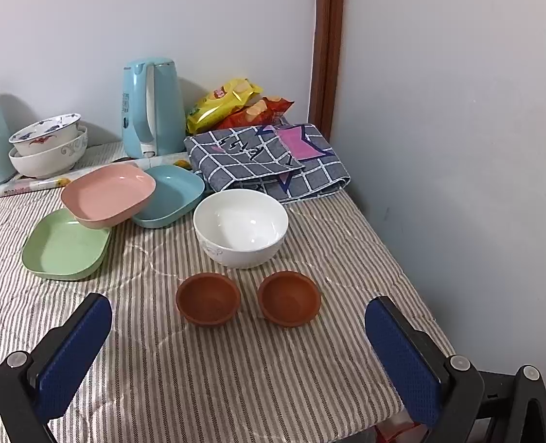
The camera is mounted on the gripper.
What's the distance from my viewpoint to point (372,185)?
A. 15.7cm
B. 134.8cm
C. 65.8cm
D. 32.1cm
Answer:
C
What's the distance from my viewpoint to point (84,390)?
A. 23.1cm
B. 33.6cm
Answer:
A
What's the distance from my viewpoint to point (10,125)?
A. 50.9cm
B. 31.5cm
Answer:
A
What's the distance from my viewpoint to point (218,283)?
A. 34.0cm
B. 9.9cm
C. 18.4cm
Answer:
A
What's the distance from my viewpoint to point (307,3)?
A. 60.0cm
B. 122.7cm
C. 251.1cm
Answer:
A
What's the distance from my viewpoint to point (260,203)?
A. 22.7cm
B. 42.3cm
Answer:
B
